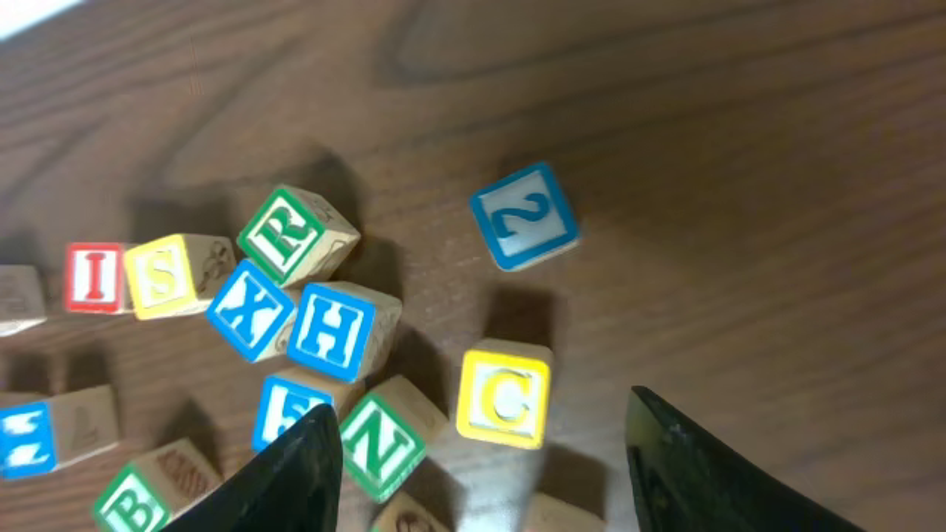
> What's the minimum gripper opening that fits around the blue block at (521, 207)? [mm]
30 mm
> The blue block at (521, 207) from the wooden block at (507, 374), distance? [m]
0.06 m
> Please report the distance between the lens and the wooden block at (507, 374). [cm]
16 cm
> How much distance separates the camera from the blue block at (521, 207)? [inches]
6 in
